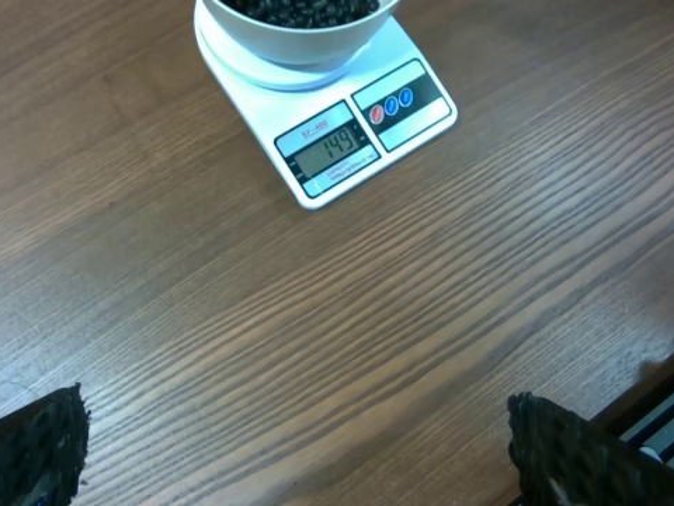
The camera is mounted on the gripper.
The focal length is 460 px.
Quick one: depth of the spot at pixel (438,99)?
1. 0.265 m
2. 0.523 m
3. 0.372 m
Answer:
3
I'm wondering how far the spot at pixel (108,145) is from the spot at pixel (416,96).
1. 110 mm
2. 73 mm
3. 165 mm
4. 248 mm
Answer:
4
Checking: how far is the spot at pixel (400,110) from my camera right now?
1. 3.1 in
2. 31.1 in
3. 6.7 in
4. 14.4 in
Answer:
4
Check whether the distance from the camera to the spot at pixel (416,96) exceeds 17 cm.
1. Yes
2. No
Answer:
1
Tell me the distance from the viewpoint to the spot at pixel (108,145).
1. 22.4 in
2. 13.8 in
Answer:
2
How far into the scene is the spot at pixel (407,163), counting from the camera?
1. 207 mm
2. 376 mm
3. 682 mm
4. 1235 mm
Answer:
2
